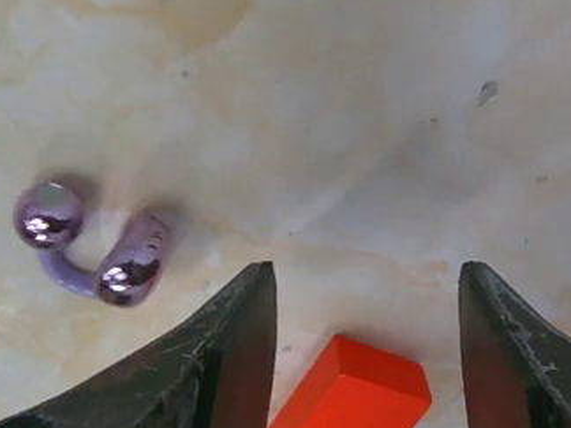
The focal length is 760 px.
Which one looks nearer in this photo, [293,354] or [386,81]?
[386,81]

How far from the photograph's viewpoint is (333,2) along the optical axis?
0.14m

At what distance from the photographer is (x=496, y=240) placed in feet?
0.55

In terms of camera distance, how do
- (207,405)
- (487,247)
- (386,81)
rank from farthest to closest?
(487,247) > (386,81) > (207,405)

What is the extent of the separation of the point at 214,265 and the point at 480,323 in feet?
0.23

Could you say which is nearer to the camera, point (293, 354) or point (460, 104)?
point (460, 104)

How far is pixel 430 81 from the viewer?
0.15 meters

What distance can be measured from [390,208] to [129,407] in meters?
0.09

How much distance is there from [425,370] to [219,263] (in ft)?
0.20

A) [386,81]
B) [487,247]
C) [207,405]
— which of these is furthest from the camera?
[487,247]

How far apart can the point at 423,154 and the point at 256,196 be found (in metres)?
0.04

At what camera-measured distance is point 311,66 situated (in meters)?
0.14

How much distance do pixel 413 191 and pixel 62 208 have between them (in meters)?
0.07

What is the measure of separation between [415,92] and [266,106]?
29mm

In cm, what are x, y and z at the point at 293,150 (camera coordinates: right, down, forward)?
(0.2, -1.3, 15.2)

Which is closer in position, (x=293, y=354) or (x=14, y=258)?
(x=14, y=258)

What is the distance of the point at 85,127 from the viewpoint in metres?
0.15

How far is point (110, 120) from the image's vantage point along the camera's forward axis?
146mm

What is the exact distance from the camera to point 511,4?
138 mm

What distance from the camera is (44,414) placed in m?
0.08

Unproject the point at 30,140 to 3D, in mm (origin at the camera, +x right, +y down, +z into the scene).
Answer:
(-46, -14, 147)

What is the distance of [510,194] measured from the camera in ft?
0.53

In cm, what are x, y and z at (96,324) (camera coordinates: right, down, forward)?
(-4.0, 2.4, 17.3)
